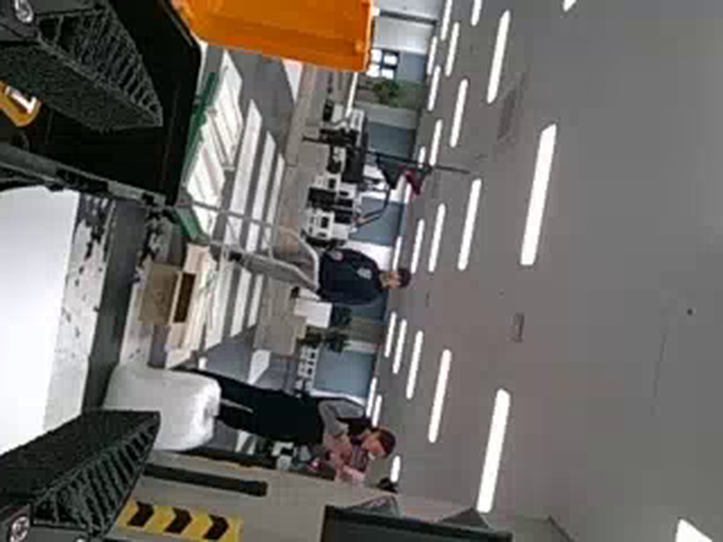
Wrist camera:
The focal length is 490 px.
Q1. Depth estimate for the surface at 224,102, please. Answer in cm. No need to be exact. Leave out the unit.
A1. 285

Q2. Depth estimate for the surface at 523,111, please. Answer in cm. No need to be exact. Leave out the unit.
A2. 556

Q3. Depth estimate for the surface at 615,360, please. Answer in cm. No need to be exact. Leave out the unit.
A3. 289

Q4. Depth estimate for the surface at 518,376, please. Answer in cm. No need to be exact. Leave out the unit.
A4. 428

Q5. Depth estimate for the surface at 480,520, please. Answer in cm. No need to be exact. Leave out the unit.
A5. 204

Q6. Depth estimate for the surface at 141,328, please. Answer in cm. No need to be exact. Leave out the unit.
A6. 276

